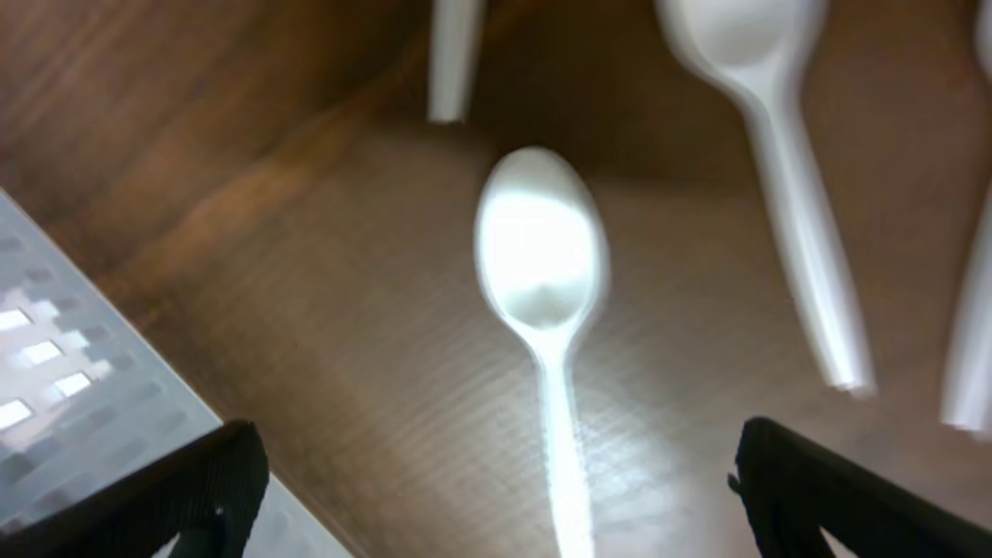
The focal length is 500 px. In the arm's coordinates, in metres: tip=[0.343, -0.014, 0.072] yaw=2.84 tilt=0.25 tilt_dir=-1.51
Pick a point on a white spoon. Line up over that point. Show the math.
White spoon: pixel (543, 261)
Going straight down, the gripper lands at: (513, 332)
Error right in the picture ≈ 0.010 m
Error up in the picture ≈ 0.025 m
Picture right, in the arm's axes = (cos(yaw), sin(yaw)) = (cos(2.84), sin(2.84)) = (-0.955, 0.297)
Picture up, in the arm's axes = (-sin(yaw), cos(yaw)) = (-0.297, -0.955)
Move = error right × picture right + error up × picture up = 0.010 × (-0.955, 0.297) + 0.025 × (-0.297, -0.955) = (-0.017, -0.021) m
New position = tip + move = (0.343, -0.014) + (-0.017, -0.021) = (0.326, -0.035) m
Length of the move = √((-0.017)² + (-0.021)²) = 0.027 m
Lined up before moving (within 0.02 m)? 0.027 ≥ 0.02, so no
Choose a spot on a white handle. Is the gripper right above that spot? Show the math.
White handle: pixel (811, 250)
Going straight down, the gripper lands at: (513, 332)
Error right in the picture ≈ 0.095 m
Error up in the picture ≈ 0.030 m
Picture right, in the arm's axes = (cos(yaw), sin(yaw)) = (cos(2.84), sin(2.84)) = (-0.955, 0.297)
Picture up, in the arm's axes = (-sin(yaw), cos(yaw)) = (-0.297, -0.955)
Move = error right × picture right + error up × picture up = 0.095 × (-0.955, 0.297) + 0.030 × (-0.297, -0.955) = (-0.100, 0.000) m
New position = tip + move = (0.343, -0.014) + (-0.100, 0.000) = (0.243, -0.014) m
Length of the move = √((-0.100)² + 0.000²) = 0.100 m
Lined up (within 0.02 m)? 0.100 ≥ 0.02, so no
